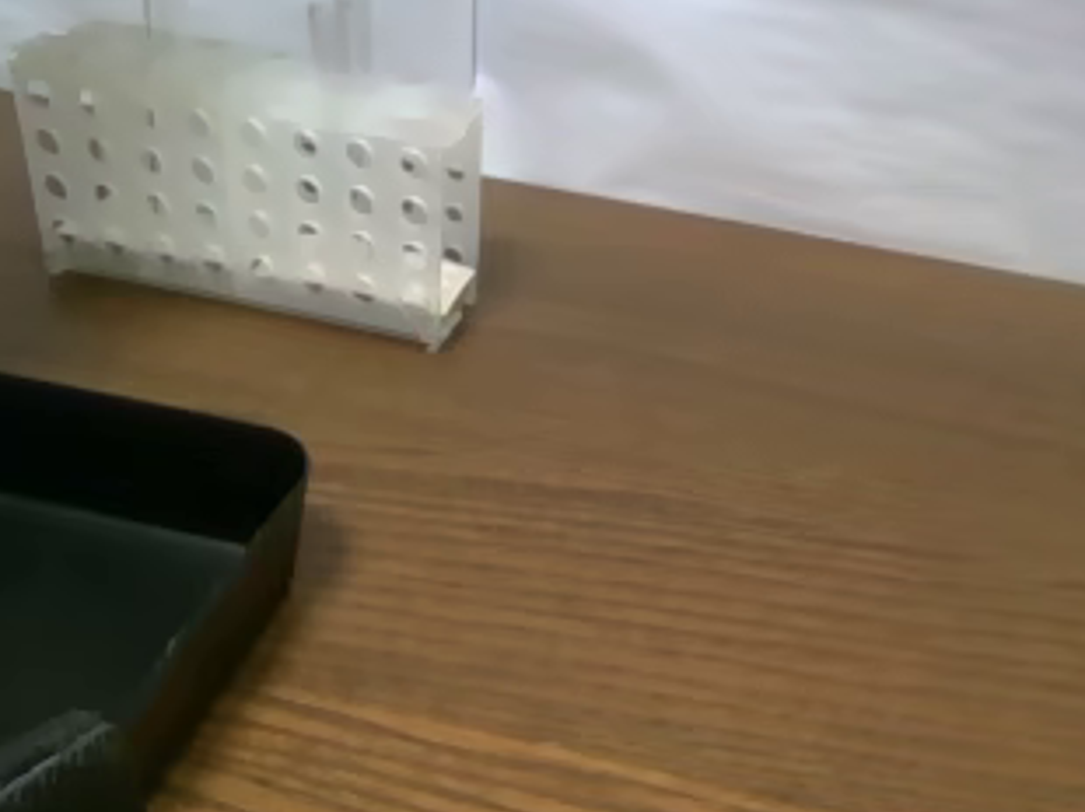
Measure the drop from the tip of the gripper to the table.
About 172 mm.
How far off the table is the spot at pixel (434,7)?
About 91 mm.
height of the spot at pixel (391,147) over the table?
About 83 mm.
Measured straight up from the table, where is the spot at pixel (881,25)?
About 119 mm.
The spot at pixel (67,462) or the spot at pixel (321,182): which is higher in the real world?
The spot at pixel (321,182).
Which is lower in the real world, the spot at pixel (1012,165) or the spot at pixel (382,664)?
The spot at pixel (382,664).
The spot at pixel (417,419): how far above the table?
About 0 mm.
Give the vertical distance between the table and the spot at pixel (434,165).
About 78 mm.
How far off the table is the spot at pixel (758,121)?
About 60 mm.
